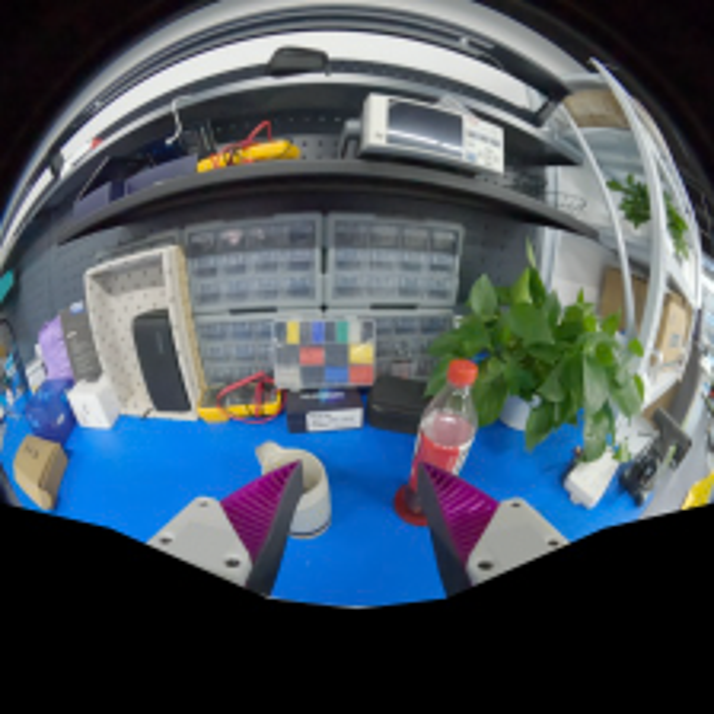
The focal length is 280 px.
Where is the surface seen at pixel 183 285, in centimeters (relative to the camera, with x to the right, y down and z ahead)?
(-33.0, -13.2, 43.6)

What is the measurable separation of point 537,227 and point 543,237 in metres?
0.04

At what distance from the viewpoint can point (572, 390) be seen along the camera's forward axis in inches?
12.44

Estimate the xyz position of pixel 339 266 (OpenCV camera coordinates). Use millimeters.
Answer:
(-36, -167, 503)

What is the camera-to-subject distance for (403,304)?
0.56 metres

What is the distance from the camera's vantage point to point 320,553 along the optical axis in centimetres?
28.5

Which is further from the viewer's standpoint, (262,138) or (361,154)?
(262,138)

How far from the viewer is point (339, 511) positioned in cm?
35.0

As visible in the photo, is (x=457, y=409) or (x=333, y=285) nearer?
(x=457, y=409)

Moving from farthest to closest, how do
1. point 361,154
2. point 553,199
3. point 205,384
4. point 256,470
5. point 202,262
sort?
1. point 553,199
2. point 205,384
3. point 202,262
4. point 256,470
5. point 361,154

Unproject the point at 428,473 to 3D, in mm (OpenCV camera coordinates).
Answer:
(34, 58, 125)

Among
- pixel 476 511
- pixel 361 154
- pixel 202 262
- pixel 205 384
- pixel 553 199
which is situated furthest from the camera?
pixel 553 199

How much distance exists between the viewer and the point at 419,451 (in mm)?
303

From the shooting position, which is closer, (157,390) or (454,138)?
(454,138)

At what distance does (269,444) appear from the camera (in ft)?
1.06

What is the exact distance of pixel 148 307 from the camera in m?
0.45

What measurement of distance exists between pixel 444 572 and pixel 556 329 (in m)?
0.47

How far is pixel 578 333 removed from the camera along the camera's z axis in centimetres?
36.2

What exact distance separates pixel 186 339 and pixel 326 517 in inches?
15.56

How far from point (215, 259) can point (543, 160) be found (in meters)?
0.87

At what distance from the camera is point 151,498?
11.87 inches

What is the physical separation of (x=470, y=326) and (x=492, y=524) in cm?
37.7

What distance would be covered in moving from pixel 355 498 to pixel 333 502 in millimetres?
33
